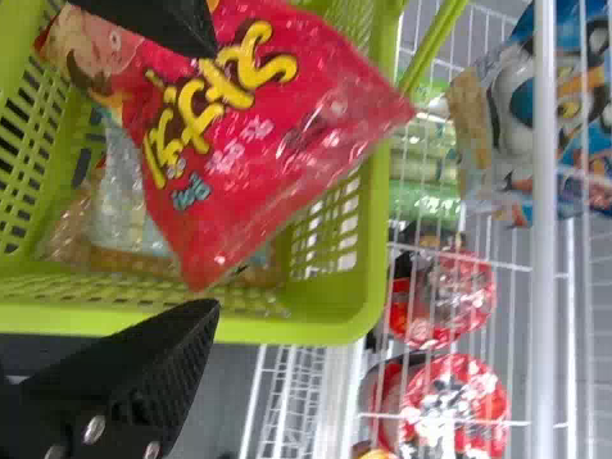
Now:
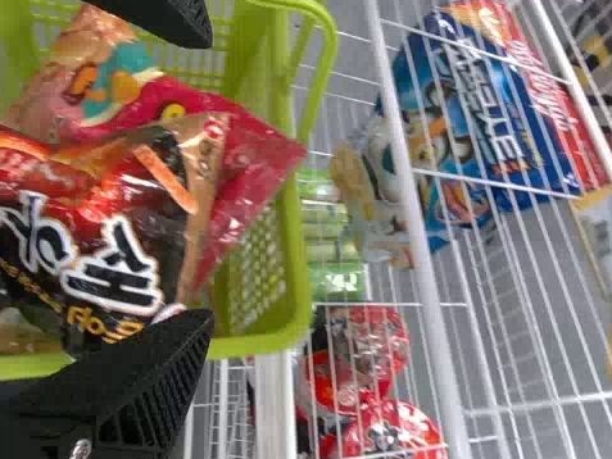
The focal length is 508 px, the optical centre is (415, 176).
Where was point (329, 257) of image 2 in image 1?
[428, 177]
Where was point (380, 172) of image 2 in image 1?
[505, 116]
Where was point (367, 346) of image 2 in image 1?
[450, 295]
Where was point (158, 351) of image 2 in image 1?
on the gripper
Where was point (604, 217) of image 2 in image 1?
out of view
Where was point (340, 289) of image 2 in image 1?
[434, 213]
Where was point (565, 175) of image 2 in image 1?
out of view
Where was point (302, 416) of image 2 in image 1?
[372, 334]
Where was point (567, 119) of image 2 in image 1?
out of view
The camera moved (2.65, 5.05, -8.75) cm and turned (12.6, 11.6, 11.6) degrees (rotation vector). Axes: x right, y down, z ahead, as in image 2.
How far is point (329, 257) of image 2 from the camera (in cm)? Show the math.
In image 1: (428, 177)
Lens distortion: small
Corrected for the turn = (428, 177) rotated by (-12.6, -11.6, -11.6) degrees = (335, 299)
Disparity in y = 299 - 257 = 42 px
Pixels from centre = 299 - 176 = 123 px
Depth = (focal length × move down - pixels from centre × move ahead) / disparity = (508 × 5.05 - 123 × (-8.75)) / 42 = (2565.4 - (-1076.25)) / 42 = 3641.65 / 42 = 86.7 cm
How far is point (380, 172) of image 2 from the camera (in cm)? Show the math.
In image 1: (505, 116)
Lens distortion: small
Corrected for the turn = (505, 116) rotated by (-12.6, -11.6, -11.6) degrees = (399, 222)
Disparity in y = 222 - 172 = 50 px
Pixels from centre = 222 - 176 = 46 px
Depth = (focal length × move down - pixels from centre × move ahead) / disparity = (508 × 5.05 - 46 × (-8.75)) / 50 = (2565.4 - (-402.5)) / 50 = 2967.9 / 50 = 59.4 cm
